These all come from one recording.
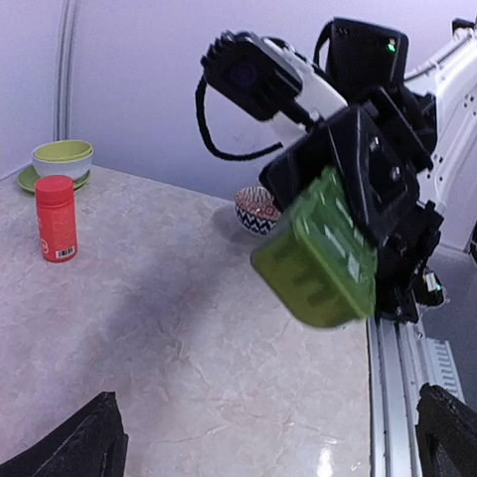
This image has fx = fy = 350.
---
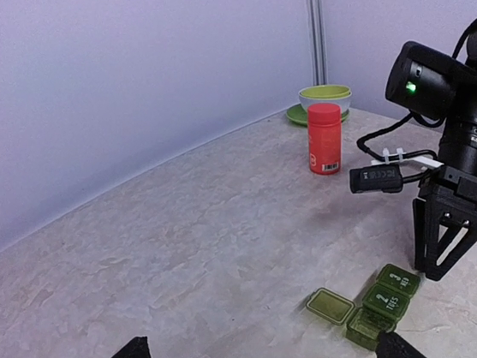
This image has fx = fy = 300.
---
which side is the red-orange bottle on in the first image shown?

left

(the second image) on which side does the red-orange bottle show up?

right

